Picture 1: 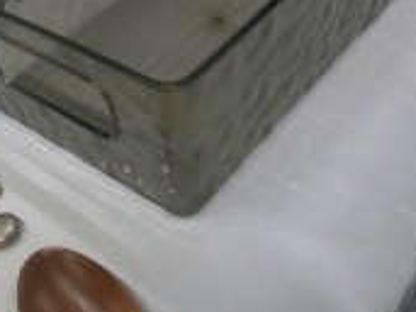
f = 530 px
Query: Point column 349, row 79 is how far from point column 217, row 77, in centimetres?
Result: 12.0 centimetres
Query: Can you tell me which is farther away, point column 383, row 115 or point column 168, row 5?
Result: point column 168, row 5
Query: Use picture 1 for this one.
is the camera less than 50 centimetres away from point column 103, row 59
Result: yes
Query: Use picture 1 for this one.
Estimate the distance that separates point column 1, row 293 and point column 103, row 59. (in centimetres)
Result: 10.6 centimetres
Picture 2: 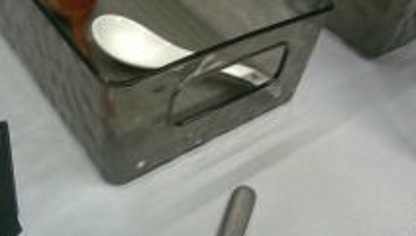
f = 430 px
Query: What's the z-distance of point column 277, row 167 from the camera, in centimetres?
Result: 26.2 centimetres
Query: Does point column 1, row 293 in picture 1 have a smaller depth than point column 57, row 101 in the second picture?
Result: yes
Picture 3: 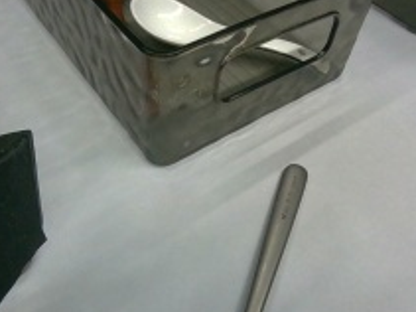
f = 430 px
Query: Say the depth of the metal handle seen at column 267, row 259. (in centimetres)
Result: 19.8 centimetres
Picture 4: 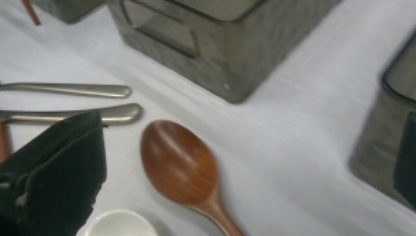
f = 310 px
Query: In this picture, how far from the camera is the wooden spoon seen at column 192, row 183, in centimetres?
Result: 18.6 centimetres
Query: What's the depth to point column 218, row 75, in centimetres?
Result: 21.9 centimetres
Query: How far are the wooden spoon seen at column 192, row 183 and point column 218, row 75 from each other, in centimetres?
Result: 7.8 centimetres
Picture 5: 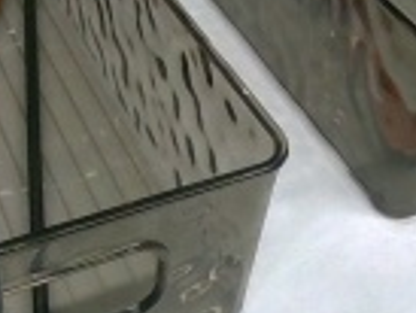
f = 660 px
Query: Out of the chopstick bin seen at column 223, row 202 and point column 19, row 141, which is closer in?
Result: the chopstick bin seen at column 223, row 202
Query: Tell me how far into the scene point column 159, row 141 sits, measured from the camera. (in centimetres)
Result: 24.7 centimetres
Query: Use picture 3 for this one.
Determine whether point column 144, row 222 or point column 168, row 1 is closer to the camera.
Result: point column 144, row 222
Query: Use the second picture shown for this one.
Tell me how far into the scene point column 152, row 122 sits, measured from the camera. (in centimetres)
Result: 21.2 centimetres
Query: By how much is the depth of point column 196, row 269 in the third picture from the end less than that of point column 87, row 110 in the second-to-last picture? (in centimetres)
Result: 5.0 centimetres
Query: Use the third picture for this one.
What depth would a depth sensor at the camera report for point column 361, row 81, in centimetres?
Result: 28.7 centimetres
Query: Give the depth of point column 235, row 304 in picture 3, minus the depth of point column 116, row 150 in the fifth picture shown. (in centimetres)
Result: -7.6 centimetres
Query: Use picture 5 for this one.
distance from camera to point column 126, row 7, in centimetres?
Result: 24.5 centimetres
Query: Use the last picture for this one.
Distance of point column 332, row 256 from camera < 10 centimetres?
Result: no
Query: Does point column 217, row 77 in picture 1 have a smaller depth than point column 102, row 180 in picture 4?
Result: no
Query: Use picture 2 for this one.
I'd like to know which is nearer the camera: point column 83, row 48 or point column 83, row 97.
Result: point column 83, row 97
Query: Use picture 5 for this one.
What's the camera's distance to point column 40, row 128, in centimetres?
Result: 26.5 centimetres
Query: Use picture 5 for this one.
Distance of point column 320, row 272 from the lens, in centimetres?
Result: 23.3 centimetres
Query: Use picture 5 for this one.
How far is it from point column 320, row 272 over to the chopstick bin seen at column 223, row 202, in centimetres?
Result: 8.6 centimetres
